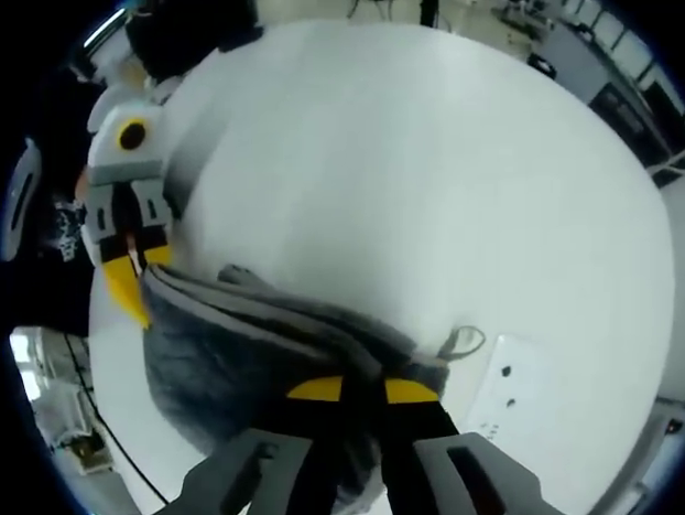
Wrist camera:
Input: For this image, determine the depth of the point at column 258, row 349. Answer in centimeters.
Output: Depth: 12.3 cm.
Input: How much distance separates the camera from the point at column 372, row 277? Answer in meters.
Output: Depth: 0.170 m.
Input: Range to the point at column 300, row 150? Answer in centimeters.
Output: It's roughly 19.8 cm from the lens.
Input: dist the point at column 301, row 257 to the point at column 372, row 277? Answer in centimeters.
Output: Somewhere around 5.7 cm.
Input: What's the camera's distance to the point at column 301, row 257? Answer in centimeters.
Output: The camera is 17.9 cm from the point at column 301, row 257.
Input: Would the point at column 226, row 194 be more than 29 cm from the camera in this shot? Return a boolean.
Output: false
